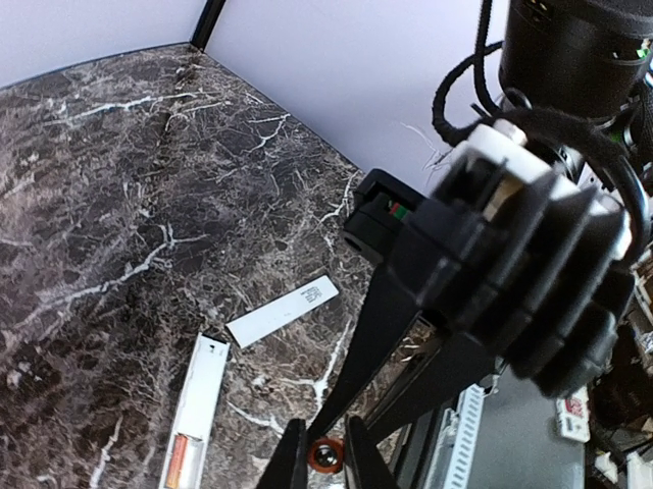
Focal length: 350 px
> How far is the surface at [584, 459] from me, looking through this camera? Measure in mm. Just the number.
480
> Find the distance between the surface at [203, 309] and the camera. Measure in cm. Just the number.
33.0
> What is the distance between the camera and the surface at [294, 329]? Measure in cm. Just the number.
37.0
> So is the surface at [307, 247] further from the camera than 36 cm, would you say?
yep
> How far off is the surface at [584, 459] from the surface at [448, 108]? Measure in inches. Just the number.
30.3
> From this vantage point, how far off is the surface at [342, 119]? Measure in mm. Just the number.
688
